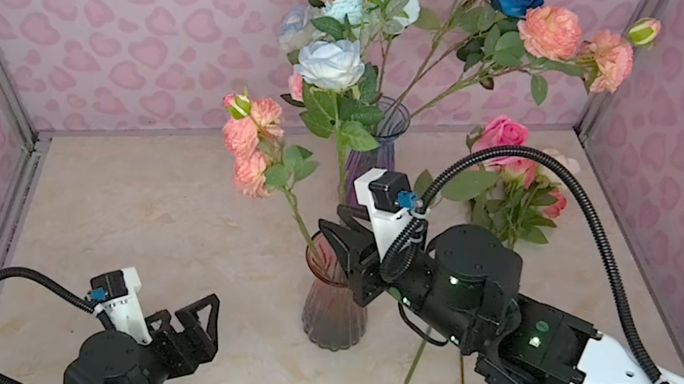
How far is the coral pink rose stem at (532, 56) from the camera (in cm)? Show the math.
Opposite edges: (528, 9), (537, 103)
Physical span ~ 12.2 cm
Apparent span = sqrt((537 - 528)**2 + (103 - 9)**2) = 94 px
Focal length ~ 580 px
Distance from the camera = focal length * physical span / apparent span = 580 * 12.2 / 94 = 75.3 cm
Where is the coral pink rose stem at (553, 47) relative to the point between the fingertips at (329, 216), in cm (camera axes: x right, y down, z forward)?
26.6, -20.0, 1.4
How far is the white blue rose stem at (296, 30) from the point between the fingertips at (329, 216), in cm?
29.6
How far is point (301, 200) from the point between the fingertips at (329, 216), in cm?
6.6
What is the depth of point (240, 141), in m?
0.67
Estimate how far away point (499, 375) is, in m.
0.51
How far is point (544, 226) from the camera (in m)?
1.06
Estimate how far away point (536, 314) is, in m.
0.53
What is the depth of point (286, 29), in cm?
83.3
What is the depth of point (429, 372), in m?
0.90
